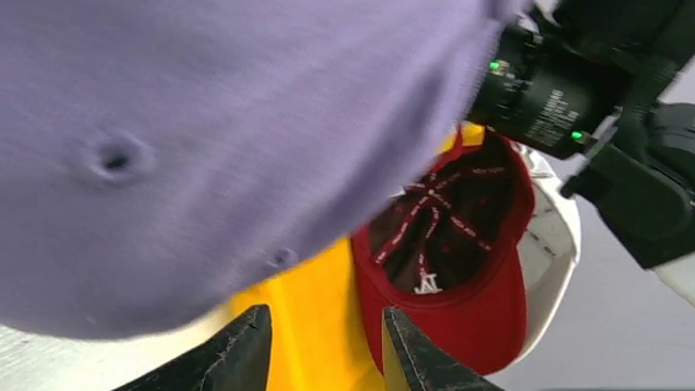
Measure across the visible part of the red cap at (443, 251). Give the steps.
Real size ≈ 17.0 cm
Opposite edges: (352, 249), (517, 254)
Size in the image = √((517 − 352)² + (254 − 249)²) = 165 px
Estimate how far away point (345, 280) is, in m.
0.475
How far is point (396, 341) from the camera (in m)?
0.111
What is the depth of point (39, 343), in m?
0.261
